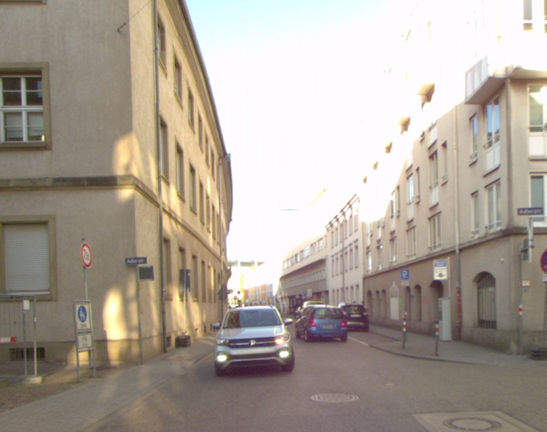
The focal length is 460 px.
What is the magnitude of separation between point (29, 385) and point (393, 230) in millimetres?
21044

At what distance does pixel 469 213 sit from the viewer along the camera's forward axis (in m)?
16.2

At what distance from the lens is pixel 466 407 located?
6482mm

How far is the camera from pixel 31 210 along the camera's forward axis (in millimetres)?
13730

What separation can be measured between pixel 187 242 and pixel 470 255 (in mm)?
11793

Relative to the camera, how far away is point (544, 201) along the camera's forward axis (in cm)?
1335

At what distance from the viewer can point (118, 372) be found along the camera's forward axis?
12.2m

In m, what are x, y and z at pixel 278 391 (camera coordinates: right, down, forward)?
(0.10, 3.32, 8.45)

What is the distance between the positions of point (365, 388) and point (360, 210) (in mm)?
28680

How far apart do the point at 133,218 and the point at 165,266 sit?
4.20 m

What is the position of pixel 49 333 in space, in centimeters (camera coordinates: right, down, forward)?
(-620, 329, 1309)

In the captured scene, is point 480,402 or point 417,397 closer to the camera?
point 480,402

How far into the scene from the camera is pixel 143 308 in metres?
13.7

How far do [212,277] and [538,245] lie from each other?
19.8m

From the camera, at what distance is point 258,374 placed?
10745 mm

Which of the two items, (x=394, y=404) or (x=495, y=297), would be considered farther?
(x=495, y=297)

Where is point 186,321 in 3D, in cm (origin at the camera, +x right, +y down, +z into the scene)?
(-363, 449, 1958)

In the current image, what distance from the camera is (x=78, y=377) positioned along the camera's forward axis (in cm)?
1149

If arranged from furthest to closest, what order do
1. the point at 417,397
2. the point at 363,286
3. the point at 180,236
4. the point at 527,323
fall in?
the point at 363,286 > the point at 180,236 > the point at 527,323 > the point at 417,397

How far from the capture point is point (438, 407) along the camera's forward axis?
259 inches

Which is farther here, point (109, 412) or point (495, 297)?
point (495, 297)

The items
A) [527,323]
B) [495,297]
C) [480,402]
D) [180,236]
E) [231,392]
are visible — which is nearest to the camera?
[480,402]

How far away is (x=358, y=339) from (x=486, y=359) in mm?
8718
